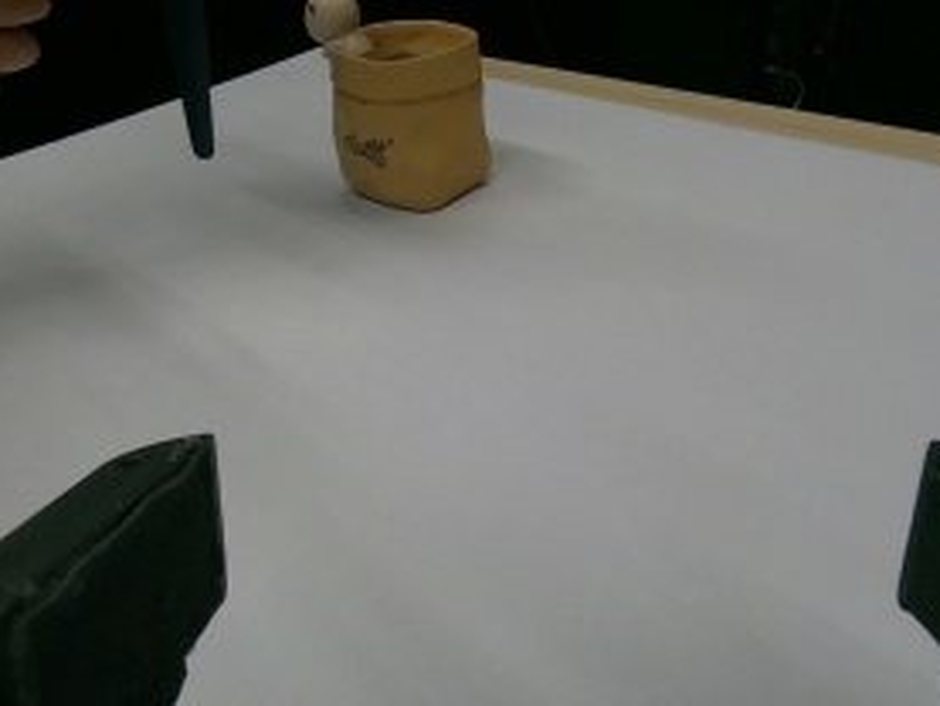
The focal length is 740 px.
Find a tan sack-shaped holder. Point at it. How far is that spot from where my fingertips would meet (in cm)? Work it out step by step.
Where the fingertips would meet: at (545, 464), depth ≈ 11.2 cm
Tan sack-shaped holder: at (412, 117), depth ≈ 35.5 cm
Ahead = object depth − fingertip depth = 35.5 − 11.2 = 24.3 cm
Right of the fingertips ≈ -4.5 cm
Down from the fingertips ≈ -15.0 cm
Straight-line distance = √(ahead² + right² + down²) = √(24.3² + (-4.5)² + (-15.0)²) = 28.9 cm
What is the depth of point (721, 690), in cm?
17.8
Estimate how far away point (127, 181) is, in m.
0.459
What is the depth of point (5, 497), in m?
0.253
